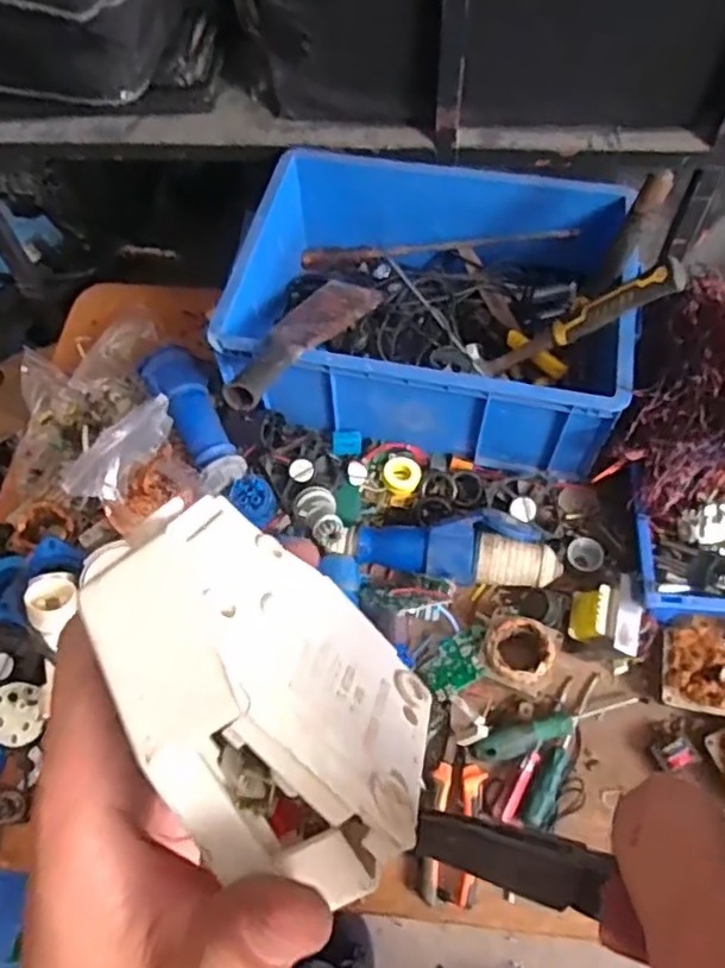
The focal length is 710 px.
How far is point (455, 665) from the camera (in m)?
0.78
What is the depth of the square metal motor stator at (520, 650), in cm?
79.5
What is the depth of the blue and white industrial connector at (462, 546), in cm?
82.8
